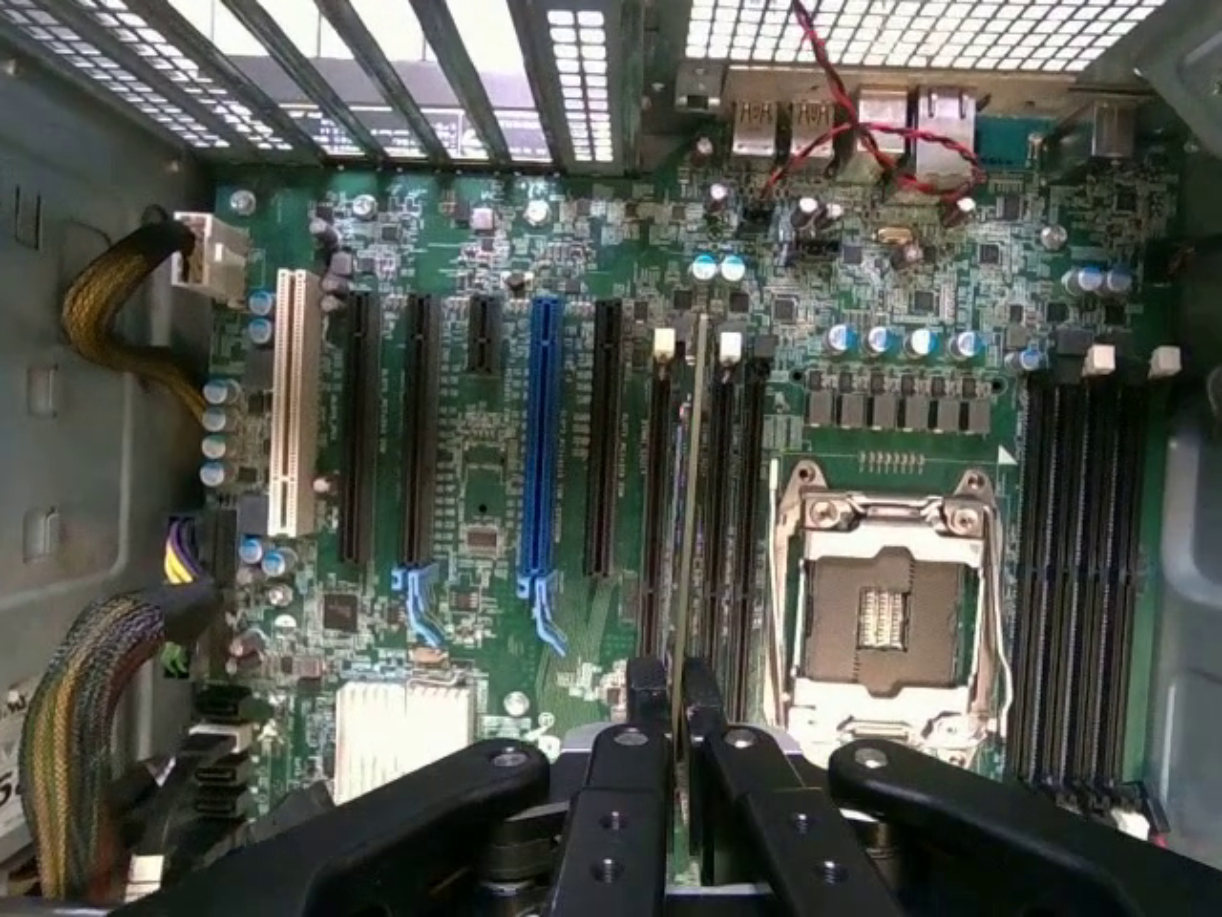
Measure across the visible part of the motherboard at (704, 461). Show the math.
Actual size ≈ 31.5 cm
Edges: (201, 473), (1161, 452)
Size in pixels = √((1161 - 201)² + (473 - 452)²) = 960 px
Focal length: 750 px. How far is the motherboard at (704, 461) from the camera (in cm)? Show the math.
Distance from the camera = focal length × actual size / size in pixels = 750 × 31.5 / 960 = 24.6 cm
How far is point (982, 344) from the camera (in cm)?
23.8
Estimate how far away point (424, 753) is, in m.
0.247
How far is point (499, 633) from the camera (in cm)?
25.3
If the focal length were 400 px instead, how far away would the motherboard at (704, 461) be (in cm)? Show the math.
Distance from the camera = focal length × actual size / size in pixels = 400 × 31.5 / 960 = 13.1 cm
